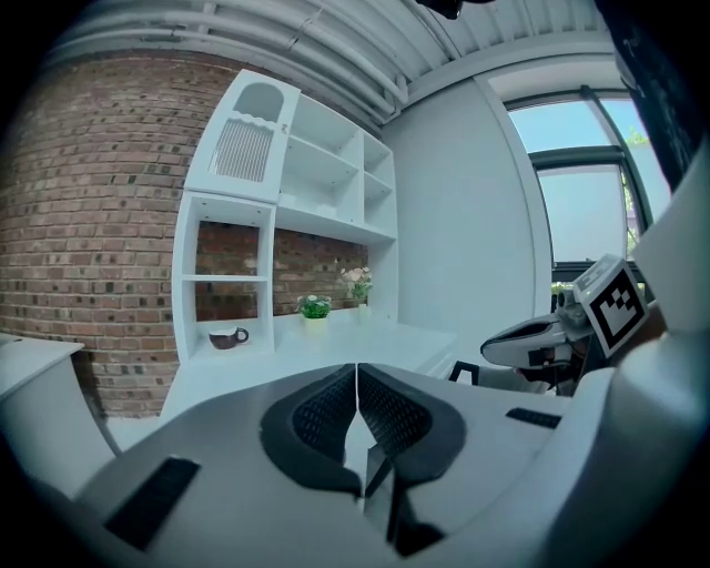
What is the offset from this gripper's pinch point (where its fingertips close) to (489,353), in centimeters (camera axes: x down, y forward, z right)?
(3.1, 5.2, 15.6)

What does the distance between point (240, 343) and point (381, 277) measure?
2.734ft

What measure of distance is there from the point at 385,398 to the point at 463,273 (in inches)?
41.35

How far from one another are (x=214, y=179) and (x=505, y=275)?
133.0 centimetres

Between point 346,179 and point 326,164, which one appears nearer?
point 326,164

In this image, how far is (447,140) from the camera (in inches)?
35.51

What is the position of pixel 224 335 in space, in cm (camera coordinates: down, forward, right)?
(16.7, 44.7, -41.9)

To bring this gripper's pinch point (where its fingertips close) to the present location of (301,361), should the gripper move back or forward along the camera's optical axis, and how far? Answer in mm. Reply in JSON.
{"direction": "forward", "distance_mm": 360}

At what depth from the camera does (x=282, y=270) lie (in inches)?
32.90

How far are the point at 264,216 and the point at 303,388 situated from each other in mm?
653

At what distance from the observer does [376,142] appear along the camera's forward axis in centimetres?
85.7

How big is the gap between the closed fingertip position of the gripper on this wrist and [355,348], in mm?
510

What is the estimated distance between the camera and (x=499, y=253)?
29.84 inches

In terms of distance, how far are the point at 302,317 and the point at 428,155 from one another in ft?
4.651

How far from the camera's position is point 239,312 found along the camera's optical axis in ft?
2.265

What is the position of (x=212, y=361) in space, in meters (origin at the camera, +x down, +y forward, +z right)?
(0.226, 0.375, -0.414)

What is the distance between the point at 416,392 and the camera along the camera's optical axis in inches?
2.70

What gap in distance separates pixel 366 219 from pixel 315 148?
59.9cm

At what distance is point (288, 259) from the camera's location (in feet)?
2.816

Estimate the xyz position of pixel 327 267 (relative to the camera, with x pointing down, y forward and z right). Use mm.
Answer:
(-99, 1026, -167)

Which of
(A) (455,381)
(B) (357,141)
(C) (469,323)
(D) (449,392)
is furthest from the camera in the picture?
(C) (469,323)

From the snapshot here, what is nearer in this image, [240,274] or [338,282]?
[240,274]

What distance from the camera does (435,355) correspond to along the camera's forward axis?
0.526 m

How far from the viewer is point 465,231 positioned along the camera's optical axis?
0.887 metres

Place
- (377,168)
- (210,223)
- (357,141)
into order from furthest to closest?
(377,168) > (357,141) > (210,223)

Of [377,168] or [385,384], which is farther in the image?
[377,168]

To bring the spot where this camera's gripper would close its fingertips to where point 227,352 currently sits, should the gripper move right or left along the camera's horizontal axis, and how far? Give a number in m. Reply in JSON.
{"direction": "left", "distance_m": 0.417}
